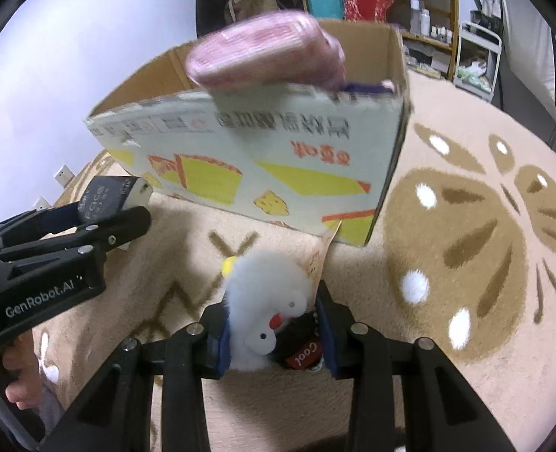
(1) How far is point column 196, row 70 from where the picture was taken in centimeters? A rough figure will do. Write numbers in words.
Solution: Six centimetres
(2) Need depth of point column 246, row 133 from the camera. Answer in centimeters. A rough figure will do. Write numbers in words.
Solution: Nine centimetres
(3) What's the camera depth reading for point column 314, row 301 in centimeters? A rough figure will do. Write numbers in words.
Solution: Ten centimetres
(4) How far does point column 371, row 167 sit from point column 196, row 70 in centimeters? A rough figure will do. Write numbers in words.
Solution: Seven centimetres
(5) What distance is point column 251, row 398 from the camera at in centimeters? A rough figure will do. Write numbers in words.
Solution: Eleven centimetres
(6) What's the distance between point column 251, row 398 and point column 125, row 274 in centimeters? A rough figure will do. Write numbers in words.
Solution: Fifteen centimetres
